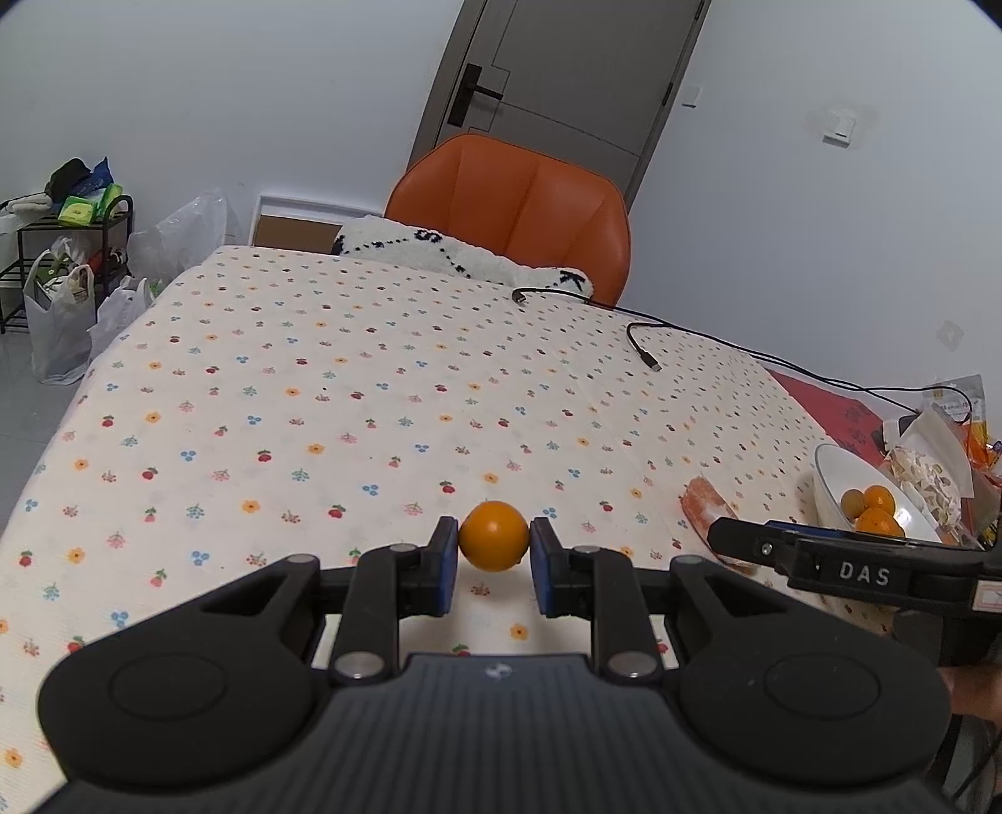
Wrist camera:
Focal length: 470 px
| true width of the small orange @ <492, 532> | 2 centimeters |
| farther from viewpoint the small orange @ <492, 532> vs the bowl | The bowl |
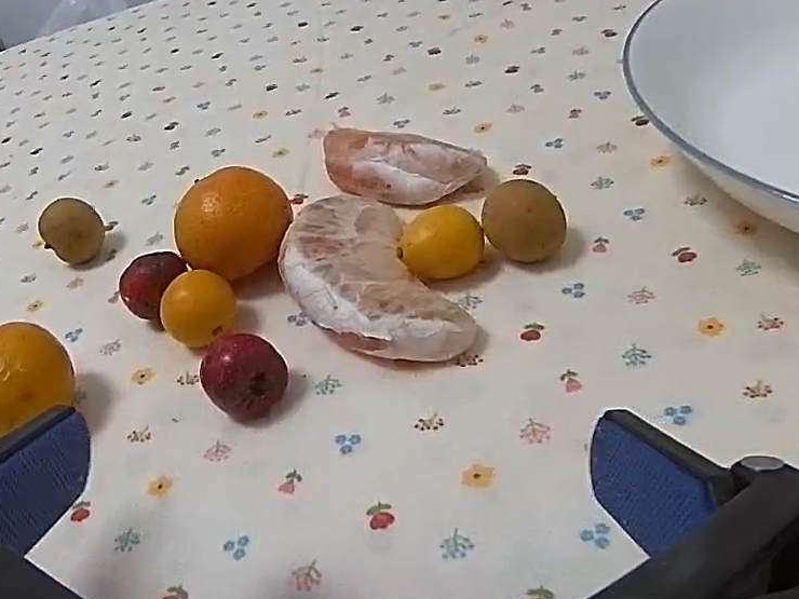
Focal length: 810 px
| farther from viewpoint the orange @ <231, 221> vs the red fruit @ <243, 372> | The orange |
